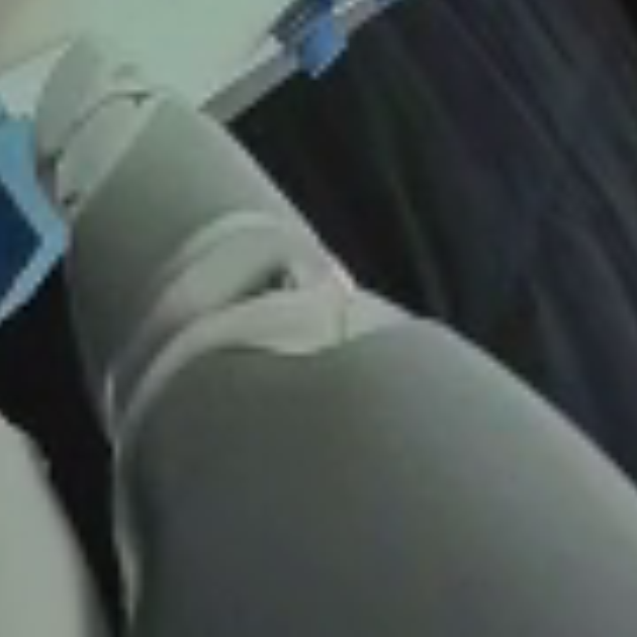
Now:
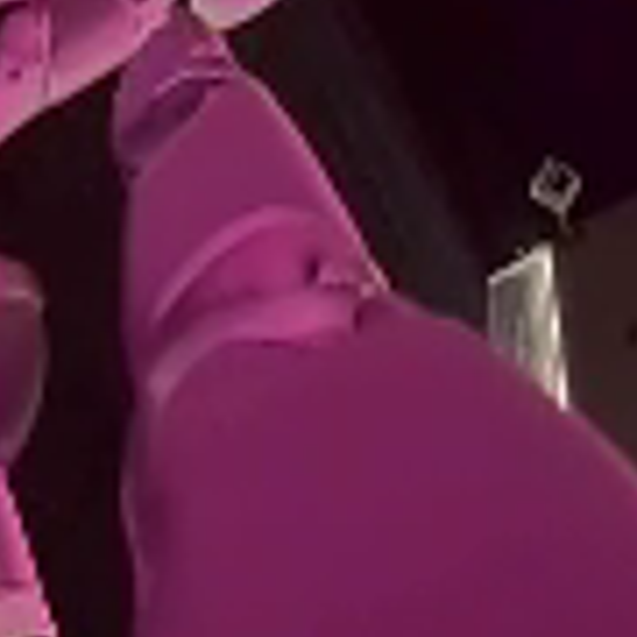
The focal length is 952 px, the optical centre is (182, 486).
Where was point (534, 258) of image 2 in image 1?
out of view
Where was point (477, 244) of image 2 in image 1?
out of view
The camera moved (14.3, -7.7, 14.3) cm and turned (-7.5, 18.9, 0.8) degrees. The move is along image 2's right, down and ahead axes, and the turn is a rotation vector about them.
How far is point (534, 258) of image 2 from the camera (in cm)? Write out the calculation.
Match in image 1: out of view, so can't triangulate
Estimated depth ≈ 291.3 cm
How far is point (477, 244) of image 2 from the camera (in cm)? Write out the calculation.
Match in image 1: out of view, so can't triangulate
Estimated depth ≈ 295.2 cm
